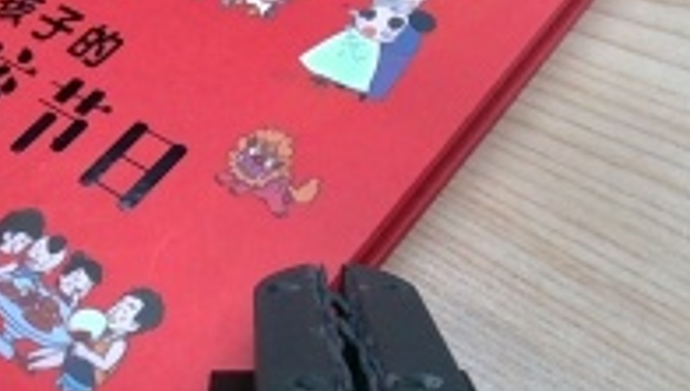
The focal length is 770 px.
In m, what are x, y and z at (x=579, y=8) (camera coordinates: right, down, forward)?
(0.043, -0.034, 0.152)

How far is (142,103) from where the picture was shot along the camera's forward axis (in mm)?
121

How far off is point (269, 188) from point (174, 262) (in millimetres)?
17

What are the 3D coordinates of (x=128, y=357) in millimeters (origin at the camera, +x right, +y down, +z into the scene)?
(-26, 20, 90)

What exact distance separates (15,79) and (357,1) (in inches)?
2.50

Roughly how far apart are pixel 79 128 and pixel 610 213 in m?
0.086

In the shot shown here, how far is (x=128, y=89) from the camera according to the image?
0.124 metres

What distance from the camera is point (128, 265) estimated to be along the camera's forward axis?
0.097 m

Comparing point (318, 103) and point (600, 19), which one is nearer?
point (318, 103)

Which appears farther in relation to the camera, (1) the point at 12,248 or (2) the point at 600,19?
(2) the point at 600,19

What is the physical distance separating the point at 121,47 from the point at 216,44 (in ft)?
0.056

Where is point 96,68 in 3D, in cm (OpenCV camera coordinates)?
(-4.2, -2.2, 13.0)

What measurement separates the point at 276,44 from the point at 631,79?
0.064 metres

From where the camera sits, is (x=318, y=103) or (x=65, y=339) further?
(x=318, y=103)

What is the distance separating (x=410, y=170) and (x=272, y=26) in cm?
3.8

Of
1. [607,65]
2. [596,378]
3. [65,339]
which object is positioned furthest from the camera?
[607,65]

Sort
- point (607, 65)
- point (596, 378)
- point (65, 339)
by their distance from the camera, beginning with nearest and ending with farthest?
point (65, 339) < point (596, 378) < point (607, 65)

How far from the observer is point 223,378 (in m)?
0.082

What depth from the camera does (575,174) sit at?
0.133 m

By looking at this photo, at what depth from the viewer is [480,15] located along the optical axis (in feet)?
0.466

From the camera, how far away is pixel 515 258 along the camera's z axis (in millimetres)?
124

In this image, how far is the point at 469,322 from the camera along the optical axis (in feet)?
0.385

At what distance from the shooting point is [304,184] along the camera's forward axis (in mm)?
107
